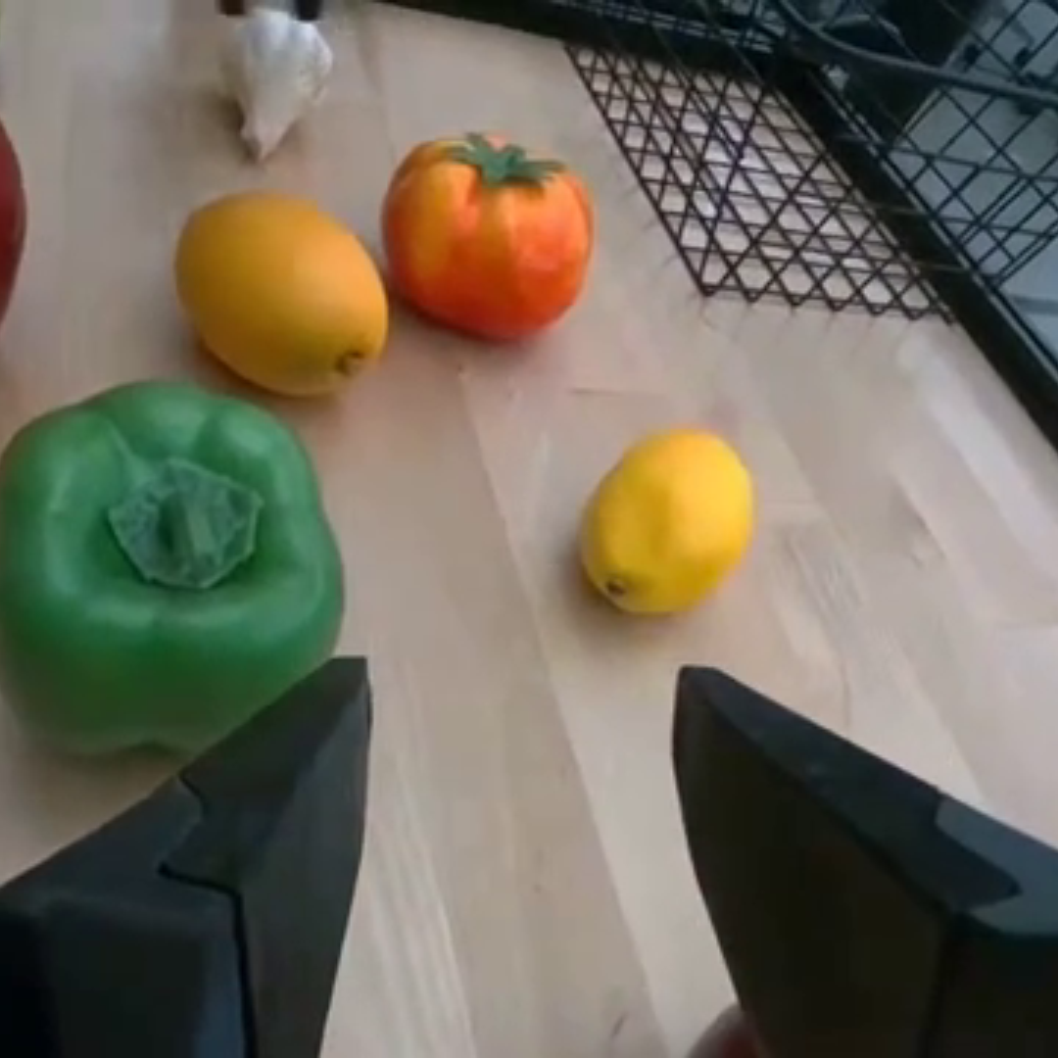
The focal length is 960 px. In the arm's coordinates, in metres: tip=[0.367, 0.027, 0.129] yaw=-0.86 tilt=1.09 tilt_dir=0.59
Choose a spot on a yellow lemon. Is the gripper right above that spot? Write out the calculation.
Yellow lemon: at (665, 527)
Spot straight below the gripper: (350, 1015)
Error right in the picture ≈ 0.080 m
Error up in the picture ≈ 0.130 m
Picture right, in the arm's axes = (cos(yaw), sin(yaw)) = (cos(-0.86), sin(-0.86)) = (0.652, -0.758)
Picture up, in the arm's axes = (-sin(yaw), cos(yaw)) = (0.758, 0.652)
Move = error right * picture right + error up * picture up = 0.080 * (0.652, -0.758) + 0.130 * (0.758, 0.652) = (0.151, 0.024) m
Goal = tip + move = (0.367, 0.027) + (0.151, 0.024) = (0.518, 0.051) m
Distance to move = sqrt(0.151^2 + 0.024^2) = 0.153 m
Lined up (within 0.02 m)? 0.153 >= 0.02, so no
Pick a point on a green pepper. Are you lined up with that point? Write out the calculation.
Green pepper: at (163, 574)
Spot straight below the gripper: (350, 1015)
Error right in the picture ≈ -0.053 m
Error up in the picture ≈ 0.058 m
Picture right, in the arm's axes = (cos(yaw), sin(yaw)) = (cos(-0.86), sin(-0.86)) = (0.652, -0.758)
Picture up, in the arm's axes = (-sin(yaw), cos(yaw)) = (0.758, 0.652)
Move = error right * picture right + error up * picture up = -0.053 * (0.652, -0.758) + 0.058 * (0.758, 0.652) = (0.009, 0.078) m
Goal = tip + move = (0.367, 0.027) + (0.009, 0.078) = (0.376, 0.105) m
Distance to move = sqrt(0.009^2 + 0.078^2) = 0.079 m
Lined up (within 0.02 m)? 0.079 >= 0.02, so no
